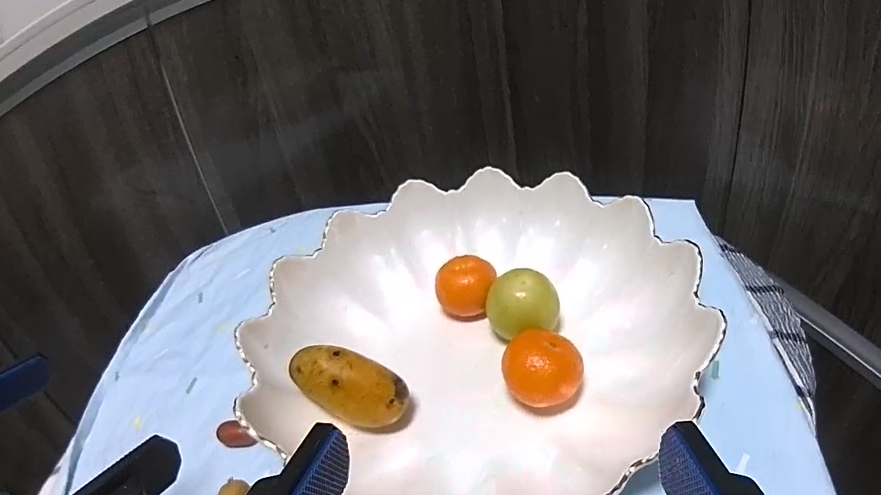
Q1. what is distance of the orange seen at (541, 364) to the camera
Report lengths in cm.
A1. 26.0

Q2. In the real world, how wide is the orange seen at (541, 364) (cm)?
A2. 4.5

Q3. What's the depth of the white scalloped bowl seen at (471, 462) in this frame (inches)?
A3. 10.1

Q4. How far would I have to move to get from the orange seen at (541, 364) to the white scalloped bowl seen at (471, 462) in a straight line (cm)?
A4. 6.8

